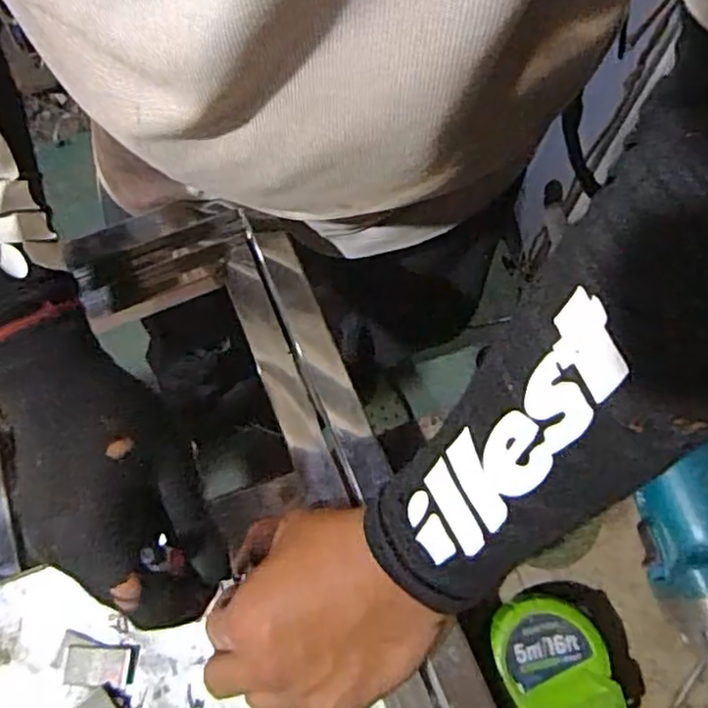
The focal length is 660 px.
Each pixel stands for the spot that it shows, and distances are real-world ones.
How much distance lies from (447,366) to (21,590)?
94.0 centimetres

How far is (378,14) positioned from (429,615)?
0.278m

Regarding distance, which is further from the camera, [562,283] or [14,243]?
[14,243]

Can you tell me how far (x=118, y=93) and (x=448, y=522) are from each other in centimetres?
24.4

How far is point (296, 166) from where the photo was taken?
30.4 centimetres

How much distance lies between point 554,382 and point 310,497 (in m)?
0.221

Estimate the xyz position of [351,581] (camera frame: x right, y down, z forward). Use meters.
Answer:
(-0.002, 0.108, 0.342)

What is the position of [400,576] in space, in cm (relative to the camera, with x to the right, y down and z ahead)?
(2.1, 10.3, 33.4)

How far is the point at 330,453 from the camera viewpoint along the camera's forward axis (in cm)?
43.7

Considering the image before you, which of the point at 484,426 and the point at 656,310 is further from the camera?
the point at 484,426

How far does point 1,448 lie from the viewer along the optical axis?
1.225m

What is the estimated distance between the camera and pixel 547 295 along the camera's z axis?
0.822ft

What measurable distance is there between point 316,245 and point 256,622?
0.275 metres

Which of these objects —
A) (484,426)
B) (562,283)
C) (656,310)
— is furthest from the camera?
(484,426)

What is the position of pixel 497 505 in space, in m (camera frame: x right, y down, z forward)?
(0.058, 0.060, 0.285)

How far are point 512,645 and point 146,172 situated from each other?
0.388 metres

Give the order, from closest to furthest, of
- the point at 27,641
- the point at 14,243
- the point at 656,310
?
the point at 656,310 → the point at 14,243 → the point at 27,641

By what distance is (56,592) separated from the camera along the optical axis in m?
0.430

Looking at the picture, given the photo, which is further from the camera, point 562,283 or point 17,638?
point 17,638

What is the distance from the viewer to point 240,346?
0.714 m

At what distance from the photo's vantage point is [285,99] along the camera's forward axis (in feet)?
0.847

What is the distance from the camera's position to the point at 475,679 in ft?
1.234

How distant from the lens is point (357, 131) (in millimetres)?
265
